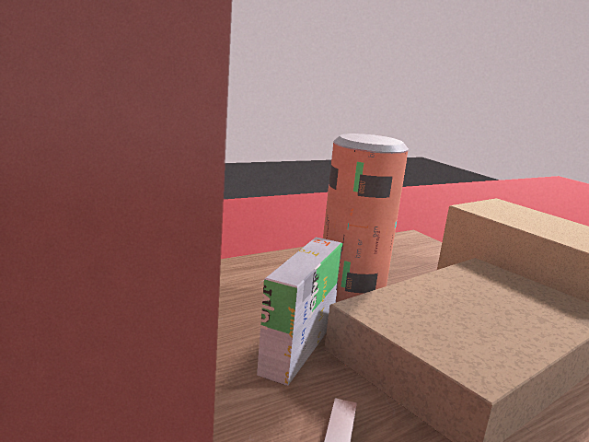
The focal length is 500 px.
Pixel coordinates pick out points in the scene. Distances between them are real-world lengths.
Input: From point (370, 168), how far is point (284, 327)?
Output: 0.122 meters
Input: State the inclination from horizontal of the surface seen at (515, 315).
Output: 0°
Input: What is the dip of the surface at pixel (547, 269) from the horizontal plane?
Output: 90°
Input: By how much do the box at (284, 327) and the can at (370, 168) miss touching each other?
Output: 0.008 meters
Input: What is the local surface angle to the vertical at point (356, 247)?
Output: 0°
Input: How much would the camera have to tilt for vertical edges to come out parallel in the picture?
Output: 18°
